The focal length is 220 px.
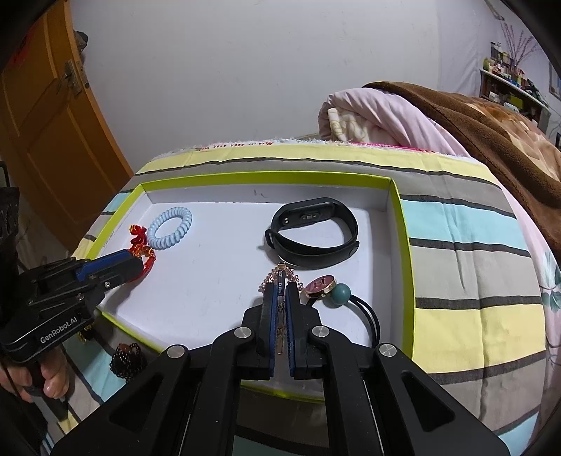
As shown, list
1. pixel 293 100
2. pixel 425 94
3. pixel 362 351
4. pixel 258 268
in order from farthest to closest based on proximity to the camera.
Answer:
pixel 293 100
pixel 425 94
pixel 258 268
pixel 362 351

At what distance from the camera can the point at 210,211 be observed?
206 millimetres

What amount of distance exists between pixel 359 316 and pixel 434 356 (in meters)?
0.059

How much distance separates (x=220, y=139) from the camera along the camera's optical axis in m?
1.098

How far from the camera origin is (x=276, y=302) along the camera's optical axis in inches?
3.96

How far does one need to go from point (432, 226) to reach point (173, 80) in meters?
1.206

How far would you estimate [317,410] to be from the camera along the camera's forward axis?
8.8 centimetres

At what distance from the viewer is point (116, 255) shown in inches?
5.65

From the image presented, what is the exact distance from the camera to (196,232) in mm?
191

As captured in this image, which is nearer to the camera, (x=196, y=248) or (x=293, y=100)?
(x=196, y=248)

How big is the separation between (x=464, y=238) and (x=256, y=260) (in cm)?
17.5

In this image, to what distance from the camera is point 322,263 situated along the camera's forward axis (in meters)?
0.139

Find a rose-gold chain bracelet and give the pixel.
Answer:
(279, 276)

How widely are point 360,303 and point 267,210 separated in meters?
0.112

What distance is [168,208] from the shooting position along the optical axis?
0.229 m

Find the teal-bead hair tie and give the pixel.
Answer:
[340,296]

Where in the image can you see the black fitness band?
(313,231)

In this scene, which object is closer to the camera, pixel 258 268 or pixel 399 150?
pixel 258 268

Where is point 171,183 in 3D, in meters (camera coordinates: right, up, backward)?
(-0.118, 0.058, -0.213)

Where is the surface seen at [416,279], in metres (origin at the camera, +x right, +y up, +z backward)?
(0.096, -0.030, -0.126)
